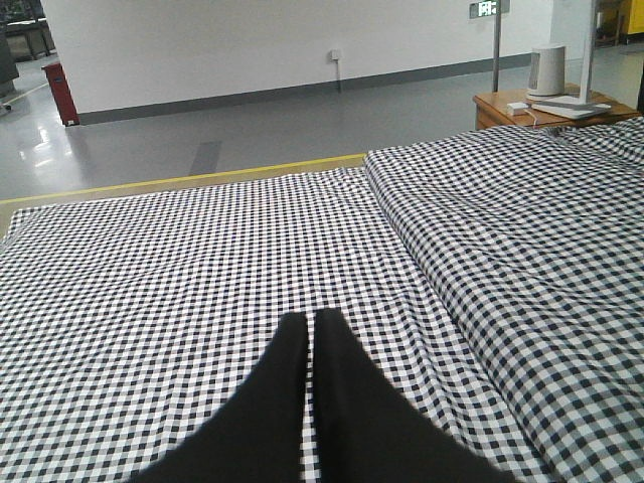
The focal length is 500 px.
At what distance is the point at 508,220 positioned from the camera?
93.4 cm

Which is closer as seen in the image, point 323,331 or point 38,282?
point 323,331

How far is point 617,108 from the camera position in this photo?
5.456 feet

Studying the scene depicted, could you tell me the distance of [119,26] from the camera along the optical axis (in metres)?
4.487

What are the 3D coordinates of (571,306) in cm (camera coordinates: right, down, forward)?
(35.4, 11.7, 68.1)

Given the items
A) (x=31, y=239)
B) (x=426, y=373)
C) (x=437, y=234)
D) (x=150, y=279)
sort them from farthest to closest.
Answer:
(x=31, y=239)
(x=150, y=279)
(x=437, y=234)
(x=426, y=373)

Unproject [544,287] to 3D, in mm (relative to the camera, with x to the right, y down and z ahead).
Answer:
(342, 97, 730)

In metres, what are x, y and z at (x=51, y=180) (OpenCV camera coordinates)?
(-1.810, -0.280, 3.523)

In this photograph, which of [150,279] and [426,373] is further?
[150,279]

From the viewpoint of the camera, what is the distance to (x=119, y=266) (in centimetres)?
111.9

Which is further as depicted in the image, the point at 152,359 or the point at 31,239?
the point at 31,239

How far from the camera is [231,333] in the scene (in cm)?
84.3

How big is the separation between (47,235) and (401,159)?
0.954 m

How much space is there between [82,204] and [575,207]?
1.304 metres

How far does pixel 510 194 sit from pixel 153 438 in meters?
0.798

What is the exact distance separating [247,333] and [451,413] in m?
0.357

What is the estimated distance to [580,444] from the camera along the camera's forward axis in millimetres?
513

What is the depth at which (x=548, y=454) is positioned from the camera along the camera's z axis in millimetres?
533

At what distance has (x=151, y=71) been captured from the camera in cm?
469.2

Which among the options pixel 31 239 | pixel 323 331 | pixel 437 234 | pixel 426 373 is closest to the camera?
pixel 323 331

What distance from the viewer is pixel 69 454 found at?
66.4 centimetres

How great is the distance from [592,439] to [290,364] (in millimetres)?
546

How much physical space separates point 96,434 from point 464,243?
25.37 inches
